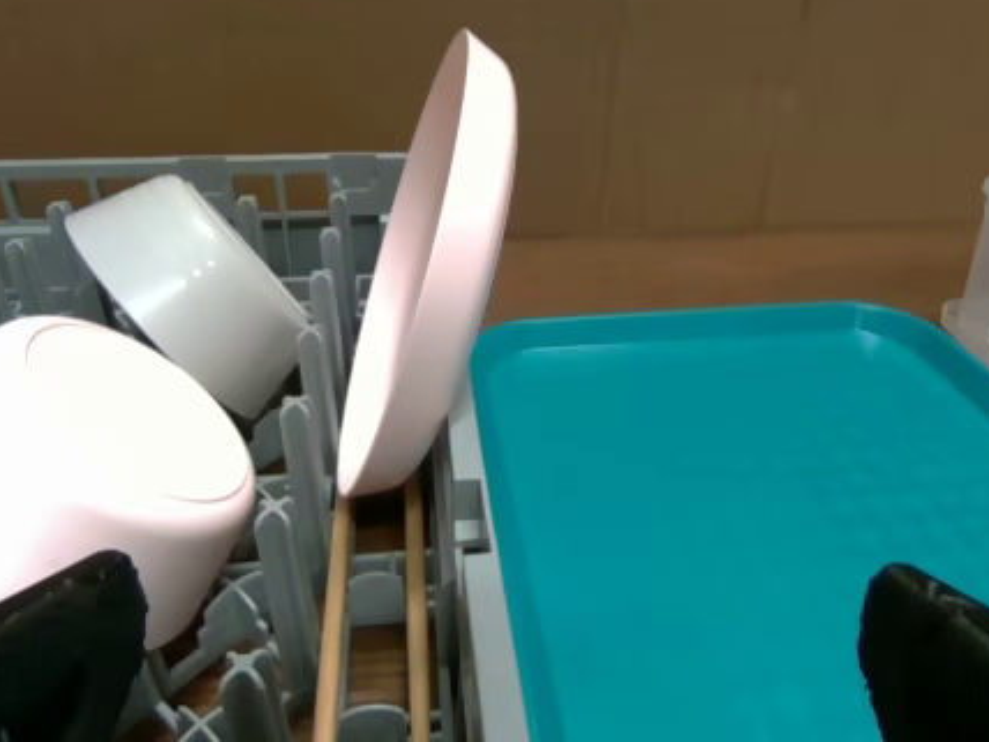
Moving straight along its axis, the tool tip reaches the level of the teal tray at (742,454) after 24.5 cm.
The teal tray lies to the gripper's right.
